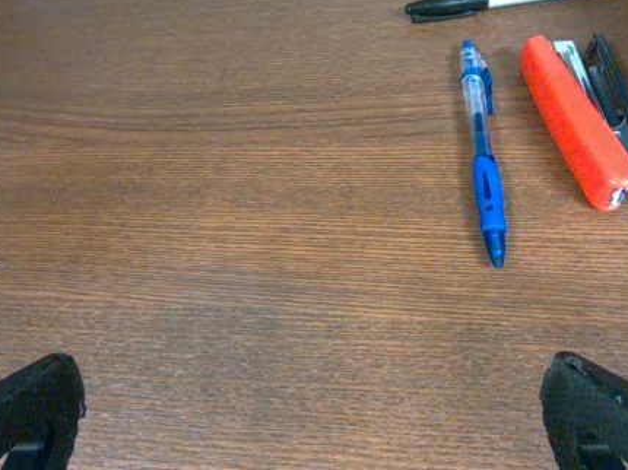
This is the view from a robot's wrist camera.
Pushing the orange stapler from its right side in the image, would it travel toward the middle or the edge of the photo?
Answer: The middle
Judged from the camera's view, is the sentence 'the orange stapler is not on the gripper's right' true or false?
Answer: False
